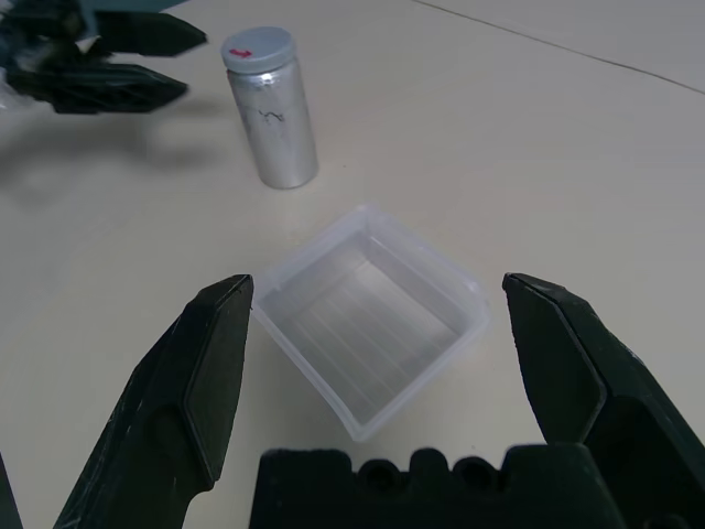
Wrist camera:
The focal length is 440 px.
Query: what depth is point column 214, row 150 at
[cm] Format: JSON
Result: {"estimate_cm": 42.4}
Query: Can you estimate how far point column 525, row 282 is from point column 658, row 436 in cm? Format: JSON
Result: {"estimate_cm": 5.0}
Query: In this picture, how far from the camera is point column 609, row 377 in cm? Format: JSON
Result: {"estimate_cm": 8.0}
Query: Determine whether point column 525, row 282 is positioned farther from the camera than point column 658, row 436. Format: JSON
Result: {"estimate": true}
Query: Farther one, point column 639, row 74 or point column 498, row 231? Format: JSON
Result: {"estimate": "point column 639, row 74"}
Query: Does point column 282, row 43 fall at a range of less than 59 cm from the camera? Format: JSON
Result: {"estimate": true}
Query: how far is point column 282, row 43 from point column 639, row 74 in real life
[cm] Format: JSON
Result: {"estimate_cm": 35.2}
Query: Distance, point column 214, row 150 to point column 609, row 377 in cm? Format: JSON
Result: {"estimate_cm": 40.7}
